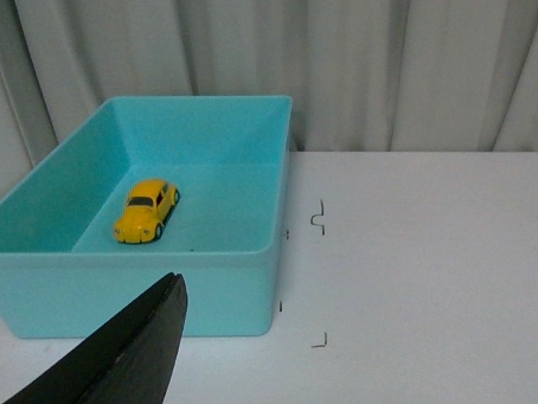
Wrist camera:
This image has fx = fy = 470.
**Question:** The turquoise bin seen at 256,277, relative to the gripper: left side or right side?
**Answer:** Left.

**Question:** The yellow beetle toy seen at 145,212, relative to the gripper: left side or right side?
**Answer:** Left.

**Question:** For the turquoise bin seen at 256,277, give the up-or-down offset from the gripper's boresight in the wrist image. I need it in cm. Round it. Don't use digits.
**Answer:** Seventeen centimetres down.

